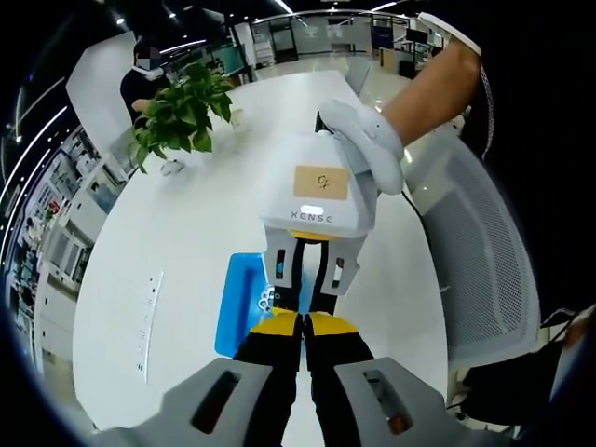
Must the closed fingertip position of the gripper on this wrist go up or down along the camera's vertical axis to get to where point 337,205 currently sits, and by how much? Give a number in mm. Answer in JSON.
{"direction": "up", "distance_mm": 67}

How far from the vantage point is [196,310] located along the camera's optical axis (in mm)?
312

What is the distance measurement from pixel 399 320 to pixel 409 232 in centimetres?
17.0

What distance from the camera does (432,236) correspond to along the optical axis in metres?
0.357

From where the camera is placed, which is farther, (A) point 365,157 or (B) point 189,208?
(B) point 189,208

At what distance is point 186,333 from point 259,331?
1.072ft

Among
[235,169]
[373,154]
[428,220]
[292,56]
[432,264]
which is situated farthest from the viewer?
[292,56]

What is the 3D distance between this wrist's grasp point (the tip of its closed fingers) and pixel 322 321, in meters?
0.023

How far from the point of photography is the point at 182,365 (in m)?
0.246

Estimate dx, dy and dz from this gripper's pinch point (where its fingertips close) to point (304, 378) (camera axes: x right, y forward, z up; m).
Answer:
(0.001, 0.113, -0.172)

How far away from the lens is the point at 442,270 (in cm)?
30.4

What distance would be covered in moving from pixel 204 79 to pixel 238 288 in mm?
578

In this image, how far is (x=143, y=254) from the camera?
16.26 inches

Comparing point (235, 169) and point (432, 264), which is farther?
point (235, 169)

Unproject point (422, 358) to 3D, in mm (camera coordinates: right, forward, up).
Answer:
(188, 211, -209)

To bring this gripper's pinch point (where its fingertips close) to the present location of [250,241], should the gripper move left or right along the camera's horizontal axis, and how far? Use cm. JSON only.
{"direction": "left", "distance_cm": 10.9}

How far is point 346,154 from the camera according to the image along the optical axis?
0.092 metres

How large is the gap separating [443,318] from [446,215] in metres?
0.203

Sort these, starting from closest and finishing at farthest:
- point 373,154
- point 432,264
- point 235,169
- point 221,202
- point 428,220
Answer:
point 373,154 < point 432,264 < point 428,220 < point 221,202 < point 235,169

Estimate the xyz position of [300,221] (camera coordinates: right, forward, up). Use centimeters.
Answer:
(-0.1, 9.1, 0.2)

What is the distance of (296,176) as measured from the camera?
0.092m

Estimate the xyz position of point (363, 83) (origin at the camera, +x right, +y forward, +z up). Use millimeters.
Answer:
(311, 775, 715)

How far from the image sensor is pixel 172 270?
1.221 ft

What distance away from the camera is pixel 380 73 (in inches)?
135.71

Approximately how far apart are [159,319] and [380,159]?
18.51 inches

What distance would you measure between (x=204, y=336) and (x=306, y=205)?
1.103 ft
